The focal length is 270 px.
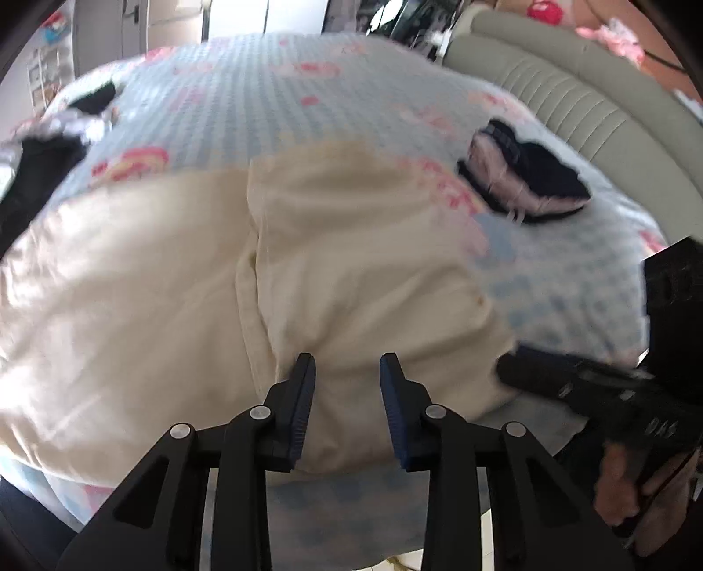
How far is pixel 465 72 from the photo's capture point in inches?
33.78

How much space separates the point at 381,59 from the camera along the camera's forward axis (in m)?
0.65

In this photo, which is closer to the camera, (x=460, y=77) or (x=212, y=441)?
(x=212, y=441)

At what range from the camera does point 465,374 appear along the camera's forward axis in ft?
0.46

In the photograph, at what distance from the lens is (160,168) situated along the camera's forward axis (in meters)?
0.22

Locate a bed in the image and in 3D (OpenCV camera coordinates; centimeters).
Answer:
[273,101], at (-12.3, -32.0, 36.5)

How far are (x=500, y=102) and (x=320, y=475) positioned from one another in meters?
0.86

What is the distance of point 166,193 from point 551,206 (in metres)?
0.44

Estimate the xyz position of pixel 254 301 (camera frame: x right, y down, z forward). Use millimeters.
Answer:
(-50, 5, 143)

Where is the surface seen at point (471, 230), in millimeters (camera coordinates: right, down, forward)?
(126, -60, 248)

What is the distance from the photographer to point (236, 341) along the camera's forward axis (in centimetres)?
13.2

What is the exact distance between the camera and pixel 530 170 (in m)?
0.27

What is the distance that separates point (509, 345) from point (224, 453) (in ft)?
0.56

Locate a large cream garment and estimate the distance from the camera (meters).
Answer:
(176,285), 0.138 meters

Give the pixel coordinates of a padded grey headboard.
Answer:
(567, 110)

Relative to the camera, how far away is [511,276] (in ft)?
0.71

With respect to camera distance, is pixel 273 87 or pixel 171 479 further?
pixel 273 87

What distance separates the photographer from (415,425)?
0.246ft

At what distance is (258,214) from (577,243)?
40.0 centimetres
